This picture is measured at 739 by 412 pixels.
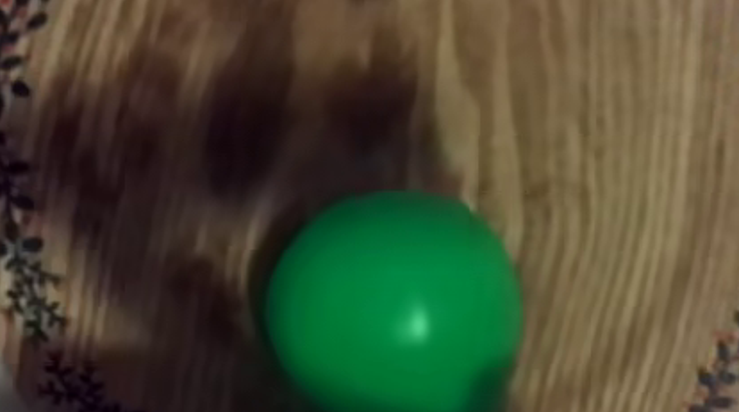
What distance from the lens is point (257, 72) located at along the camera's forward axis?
0.225 meters

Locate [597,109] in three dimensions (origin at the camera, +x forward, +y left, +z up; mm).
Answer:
(232, -79, 34)

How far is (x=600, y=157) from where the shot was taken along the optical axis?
0.230 m

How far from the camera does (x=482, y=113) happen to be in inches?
8.99

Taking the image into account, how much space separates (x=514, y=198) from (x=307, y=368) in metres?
0.092

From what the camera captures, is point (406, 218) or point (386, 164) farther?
point (386, 164)

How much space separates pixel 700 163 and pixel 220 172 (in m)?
0.170

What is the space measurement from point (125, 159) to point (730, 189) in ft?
0.704

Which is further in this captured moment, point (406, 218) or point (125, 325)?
point (125, 325)

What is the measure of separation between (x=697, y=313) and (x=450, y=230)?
10.8cm

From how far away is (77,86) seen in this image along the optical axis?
0.221 m

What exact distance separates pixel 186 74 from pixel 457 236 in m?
0.108

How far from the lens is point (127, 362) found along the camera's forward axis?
21.8cm

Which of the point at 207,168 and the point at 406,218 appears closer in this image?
the point at 406,218

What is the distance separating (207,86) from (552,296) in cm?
13.5

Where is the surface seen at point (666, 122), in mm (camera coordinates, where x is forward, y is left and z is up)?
(233, -107, 32)

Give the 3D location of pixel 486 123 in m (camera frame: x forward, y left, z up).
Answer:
(0.228, -0.039, 0.028)

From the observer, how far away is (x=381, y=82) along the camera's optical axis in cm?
22.7

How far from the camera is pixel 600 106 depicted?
0.760 ft

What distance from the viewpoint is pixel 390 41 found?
22.8 cm

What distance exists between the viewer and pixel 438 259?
181 mm
